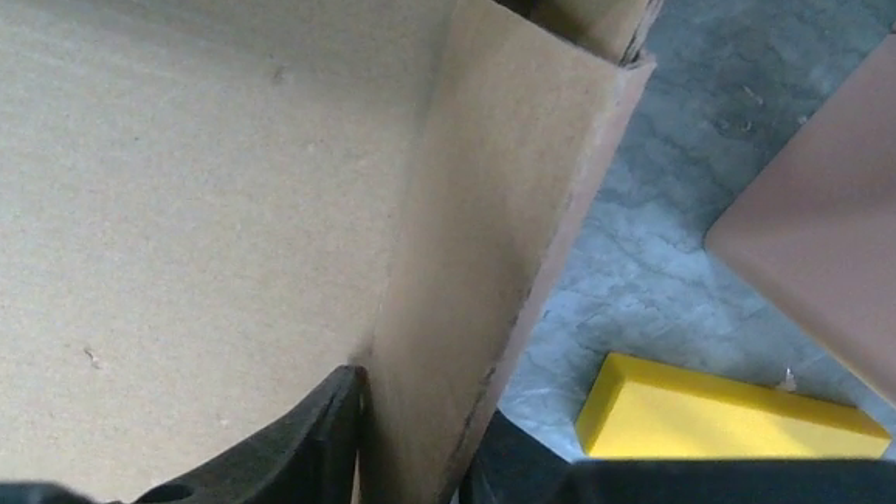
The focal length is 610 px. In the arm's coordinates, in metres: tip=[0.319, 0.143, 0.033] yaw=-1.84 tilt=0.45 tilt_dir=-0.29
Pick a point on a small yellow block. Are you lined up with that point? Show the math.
Small yellow block: at (648, 410)
Going straight down, the gripper lands at: (414, 374)
Error right in the image ≈ 0.064 m
Error up in the image ≈ -0.019 m
Image right, in the arm's axes = (cos(yaw), sin(yaw)) = (cos(-1.84), sin(-1.84)) = (-0.266, -0.964)
Image up, in the arm's axes = (-sin(yaw), cos(yaw)) = (0.964, -0.266)
Move = error right × image right + error up × image up = 0.064 × (-0.266, -0.964) + (-0.019) × (0.964, -0.266) = (-0.035, -0.057) m
Target = tip + move = (0.319, 0.143) + (-0.035, -0.057) = (0.284, 0.086) m
Distance to move = √((-0.035)² + (-0.057)²) = 0.067 m
Lined up (within 0.02 m)? 0.067 ≥ 0.02, so no
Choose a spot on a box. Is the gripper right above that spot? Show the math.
Box: at (231, 169)
Going straight down, the gripper lands at: (414, 374)
Error right in the image ≈ -0.041 m
Error up in the image ≈ 0.048 m
Image right, in the arm's axes = (cos(yaw), sin(yaw)) = (cos(-1.84), sin(-1.84)) = (-0.266, -0.964)
Image up, in the arm's axes = (-sin(yaw), cos(yaw)) = (0.964, -0.266)
Move = error right × image right + error up × image up = -0.041 × (-0.266, -0.964) + 0.048 × (0.964, -0.266) = (0.057, 0.027) m
Target = tip + move = (0.319, 0.143) + (0.057, 0.027) = (0.376, 0.170) m
Distance to move = √(0.057² + 0.027²) = 0.063 m
Lined up (within 0.02 m)? 0.063 ≥ 0.02, so no
